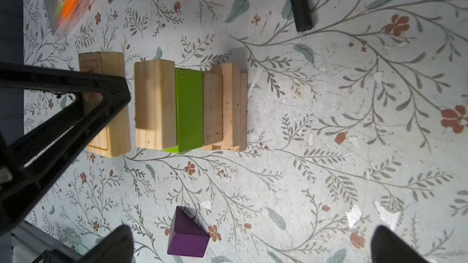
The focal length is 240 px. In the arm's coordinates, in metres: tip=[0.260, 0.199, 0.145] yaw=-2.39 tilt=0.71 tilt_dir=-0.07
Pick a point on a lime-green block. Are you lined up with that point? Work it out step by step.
Lime-green block: pixel (189, 110)
Spot straight below the gripper: (326, 167)
Offset right in the image ≈ -0.088 m
Offset up in the image ≈ 0.047 m
Image right, in the arm's axes = (cos(yaw), sin(yaw)) = (cos(-2.39), sin(-2.39)) = (-0.731, -0.683)
Image up, in the arm's axes = (-sin(yaw), cos(yaw)) = (0.683, -0.731)
Move = offset right · image right + offset up · image up = -0.088 · (-0.731, -0.683) + 0.047 · (0.683, -0.731) = (0.096, 0.026) m
Goal = tip + move = (0.260, 0.199) + (0.096, 0.026) = (0.356, 0.225) m
Distance to move = √(0.096² + 0.026²) = 0.099 m
Lined up (within 0.02 m)? 0.099 ≥ 0.02, so no
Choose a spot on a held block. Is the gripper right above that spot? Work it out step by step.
Held block: pixel (113, 125)
Spot straight below the gripper: (326, 167)
Offset right in the image ≈ -0.096 m
Offset up in the image ≈ 0.038 m
Image right, in the arm's axes = (cos(yaw), sin(yaw)) = (cos(-2.39), sin(-2.39)) = (-0.731, -0.683)
Image up, in the arm's axes = (-sin(yaw), cos(yaw)) = (0.683, -0.731)
Move = offset right · image right + offset up · image up = -0.096 · (-0.731, -0.683) + 0.038 · (0.683, -0.731) = (0.096, 0.038) m
Goal = tip + move = (0.260, 0.199) + (0.096, 0.038) = (0.356, 0.237) m
Distance to move = √(0.096² + 0.038²) = 0.103 m
Lined up (within 0.02 m)? 0.103 ≥ 0.02, so no
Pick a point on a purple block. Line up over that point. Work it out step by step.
Purple block: pixel (187, 237)
Spot straight below the gripper: (326, 167)
Offset right in the image ≈ -0.148 m
Offset up in the image ≈ -0.086 m
Image right, in the arm's axes = (cos(yaw), sin(yaw)) = (cos(-2.39), sin(-2.39)) = (-0.731, -0.683)
Image up, in the arm's axes = (-sin(yaw), cos(yaw)) = (0.683, -0.731)
Move = offset right · image right + offset up · image up = -0.148 · (-0.731, -0.683) + (-0.086) · (0.683, -0.731) = (0.049, 0.164) m
Goal = tip + move = (0.260, 0.199) + (0.049, 0.164) = (0.309, 0.363) m
Distance to move = √(0.049² + 0.164²) = 0.171 m
Lined up before moving (within 0.02 m)? 0.171 ≥ 0.02, so no
